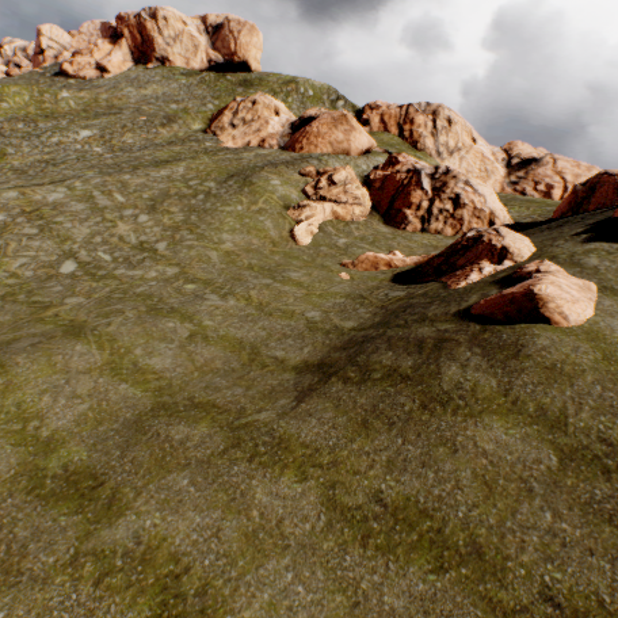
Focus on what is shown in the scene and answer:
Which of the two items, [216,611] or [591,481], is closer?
[216,611]

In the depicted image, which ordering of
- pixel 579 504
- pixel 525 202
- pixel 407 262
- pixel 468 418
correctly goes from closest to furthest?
1. pixel 579 504
2. pixel 468 418
3. pixel 407 262
4. pixel 525 202

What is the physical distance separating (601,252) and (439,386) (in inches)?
405

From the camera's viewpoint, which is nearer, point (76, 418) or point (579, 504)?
point (579, 504)

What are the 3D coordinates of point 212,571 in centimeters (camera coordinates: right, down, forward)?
(-159, 434, 766)

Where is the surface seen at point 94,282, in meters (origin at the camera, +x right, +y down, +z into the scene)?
(-9.99, -1.33, 20.77)

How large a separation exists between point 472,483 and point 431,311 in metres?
7.32

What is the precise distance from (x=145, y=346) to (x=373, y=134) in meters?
55.5

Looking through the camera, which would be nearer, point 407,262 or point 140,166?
point 407,262

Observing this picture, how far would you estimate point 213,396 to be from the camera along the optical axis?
12.4m

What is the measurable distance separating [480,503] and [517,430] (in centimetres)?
197

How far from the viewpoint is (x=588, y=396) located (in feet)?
31.3

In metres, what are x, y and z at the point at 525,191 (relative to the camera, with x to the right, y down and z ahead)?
(30.79, -16.78, 59.09)

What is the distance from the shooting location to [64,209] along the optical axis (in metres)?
27.6

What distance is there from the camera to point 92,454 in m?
10.5

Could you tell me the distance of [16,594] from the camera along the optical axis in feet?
24.8

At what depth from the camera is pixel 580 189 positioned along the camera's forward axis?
92.3ft

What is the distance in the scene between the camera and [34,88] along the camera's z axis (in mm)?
55666

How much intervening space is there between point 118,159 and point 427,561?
42913 mm

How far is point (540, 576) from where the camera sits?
698cm

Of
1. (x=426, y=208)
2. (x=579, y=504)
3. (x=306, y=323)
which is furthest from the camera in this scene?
(x=426, y=208)

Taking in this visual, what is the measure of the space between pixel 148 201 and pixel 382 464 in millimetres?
26295

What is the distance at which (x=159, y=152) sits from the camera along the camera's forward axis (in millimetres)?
43411
